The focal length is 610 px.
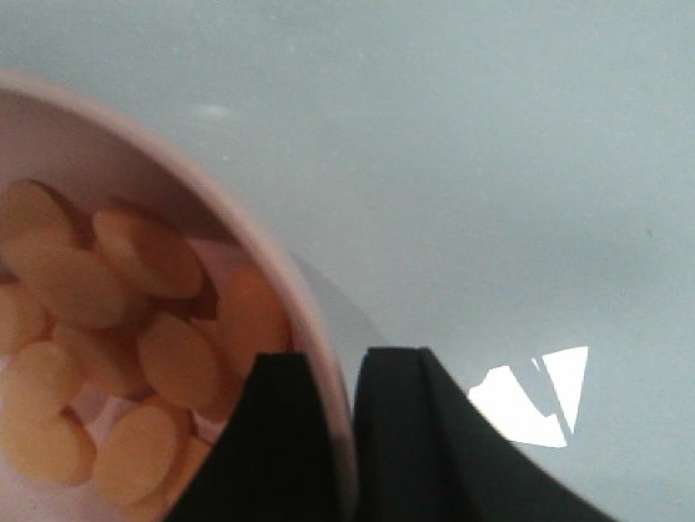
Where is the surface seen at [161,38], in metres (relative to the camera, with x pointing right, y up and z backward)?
(-0.045, 0.054, -0.146)

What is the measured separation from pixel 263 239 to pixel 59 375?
0.061m

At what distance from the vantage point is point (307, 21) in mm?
143

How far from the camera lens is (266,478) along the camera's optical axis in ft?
0.269

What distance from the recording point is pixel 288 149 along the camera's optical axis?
14.9 centimetres

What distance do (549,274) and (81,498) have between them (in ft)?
0.427

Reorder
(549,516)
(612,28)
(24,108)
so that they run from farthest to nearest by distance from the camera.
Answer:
(612,28), (24,108), (549,516)

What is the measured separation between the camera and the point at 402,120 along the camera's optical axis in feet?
0.477

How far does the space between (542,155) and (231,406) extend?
94 mm

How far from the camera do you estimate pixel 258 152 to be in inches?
5.89

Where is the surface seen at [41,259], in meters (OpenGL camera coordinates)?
(-0.070, 0.000, -0.140)

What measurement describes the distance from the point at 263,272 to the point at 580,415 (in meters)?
0.085

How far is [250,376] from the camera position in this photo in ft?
0.343

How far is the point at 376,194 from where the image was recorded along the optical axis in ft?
0.489

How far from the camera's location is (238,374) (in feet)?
0.478

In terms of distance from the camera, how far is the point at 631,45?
0.452ft

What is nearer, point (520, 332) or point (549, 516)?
point (549, 516)

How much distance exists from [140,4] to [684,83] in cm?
12.7

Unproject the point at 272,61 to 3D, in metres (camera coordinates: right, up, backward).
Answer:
(-0.018, 0.048, -0.145)

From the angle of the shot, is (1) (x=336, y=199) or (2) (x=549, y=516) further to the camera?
(1) (x=336, y=199)

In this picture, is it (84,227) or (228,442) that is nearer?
(228,442)

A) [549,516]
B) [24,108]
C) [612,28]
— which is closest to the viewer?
[549,516]

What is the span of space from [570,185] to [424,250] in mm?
37
